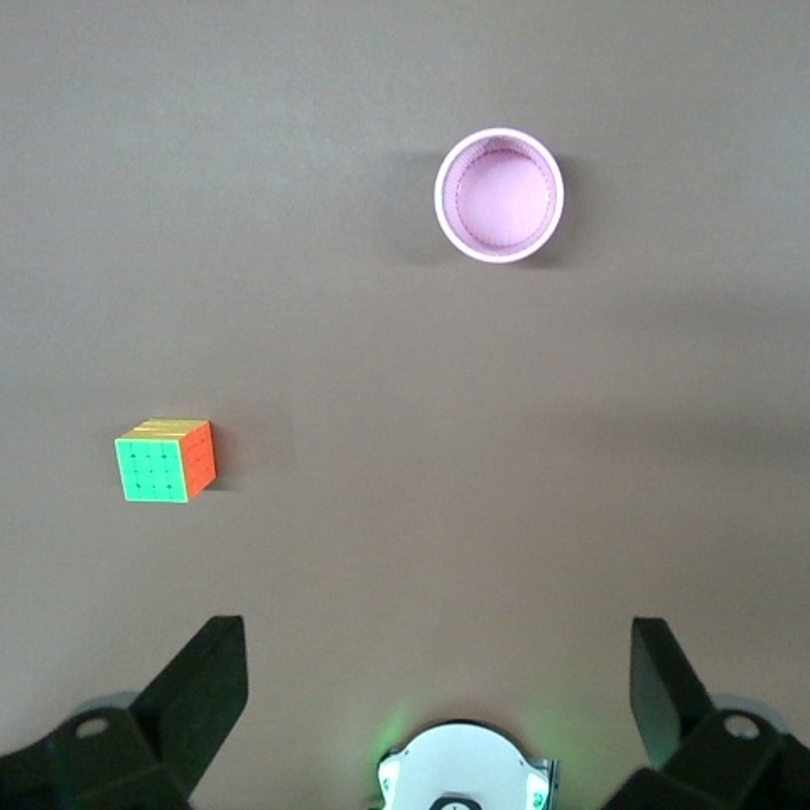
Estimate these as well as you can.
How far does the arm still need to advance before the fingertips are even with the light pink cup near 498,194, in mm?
394

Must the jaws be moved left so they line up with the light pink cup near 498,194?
No.

